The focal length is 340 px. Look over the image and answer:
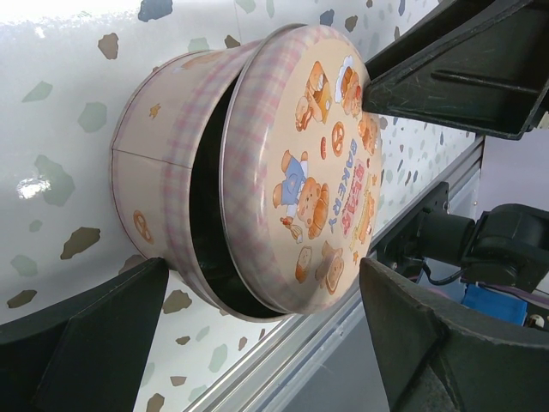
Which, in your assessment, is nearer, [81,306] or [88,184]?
[81,306]

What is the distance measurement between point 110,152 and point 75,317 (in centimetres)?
9.3

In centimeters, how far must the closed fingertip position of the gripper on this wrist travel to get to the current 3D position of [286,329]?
16.2

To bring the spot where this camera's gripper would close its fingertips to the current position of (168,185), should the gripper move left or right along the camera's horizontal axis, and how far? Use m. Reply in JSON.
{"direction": "left", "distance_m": 0.031}

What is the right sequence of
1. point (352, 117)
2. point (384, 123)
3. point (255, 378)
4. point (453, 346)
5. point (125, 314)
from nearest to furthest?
point (453, 346)
point (125, 314)
point (352, 117)
point (255, 378)
point (384, 123)

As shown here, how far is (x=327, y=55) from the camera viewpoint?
5.44 inches

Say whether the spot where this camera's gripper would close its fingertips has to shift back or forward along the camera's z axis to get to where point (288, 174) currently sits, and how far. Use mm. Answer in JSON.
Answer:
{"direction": "back", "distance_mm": 23}

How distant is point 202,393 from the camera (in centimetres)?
23.3

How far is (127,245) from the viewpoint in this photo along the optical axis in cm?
17.0

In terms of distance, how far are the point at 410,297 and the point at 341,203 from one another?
0.075 metres

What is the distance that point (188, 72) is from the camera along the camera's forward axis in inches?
5.56

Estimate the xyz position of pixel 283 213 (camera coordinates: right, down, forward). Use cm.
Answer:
(0.1, 0.2, 12.6)

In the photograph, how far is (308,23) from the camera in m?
0.230

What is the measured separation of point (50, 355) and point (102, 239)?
0.097 meters

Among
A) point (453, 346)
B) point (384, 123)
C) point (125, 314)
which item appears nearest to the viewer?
point (453, 346)

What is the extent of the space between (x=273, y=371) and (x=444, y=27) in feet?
0.915

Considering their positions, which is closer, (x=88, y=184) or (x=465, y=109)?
(x=88, y=184)

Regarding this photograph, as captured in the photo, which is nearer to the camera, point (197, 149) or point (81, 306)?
point (81, 306)

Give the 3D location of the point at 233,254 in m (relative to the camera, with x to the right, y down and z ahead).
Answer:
(-0.017, 0.017, 0.123)

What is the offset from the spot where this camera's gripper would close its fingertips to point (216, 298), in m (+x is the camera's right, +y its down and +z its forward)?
(-0.017, 0.011, -0.017)

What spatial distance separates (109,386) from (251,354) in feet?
0.582

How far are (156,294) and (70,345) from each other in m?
0.056

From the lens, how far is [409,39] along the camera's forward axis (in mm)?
187

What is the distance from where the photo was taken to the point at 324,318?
1.091 ft

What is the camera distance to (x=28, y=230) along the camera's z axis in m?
0.137

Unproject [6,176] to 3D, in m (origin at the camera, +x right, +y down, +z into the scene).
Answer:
(-0.106, -0.013, 0.128)

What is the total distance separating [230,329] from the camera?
0.239 meters
